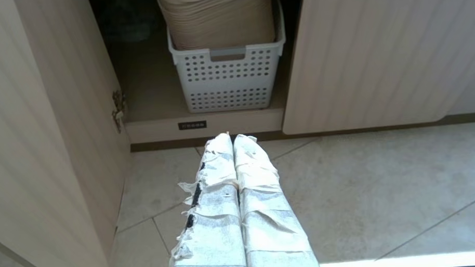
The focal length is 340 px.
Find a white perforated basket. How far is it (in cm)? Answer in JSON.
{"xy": [225, 83], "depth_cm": 83.4}
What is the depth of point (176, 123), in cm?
86.0
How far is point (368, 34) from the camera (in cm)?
64.8
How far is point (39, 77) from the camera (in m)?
0.497
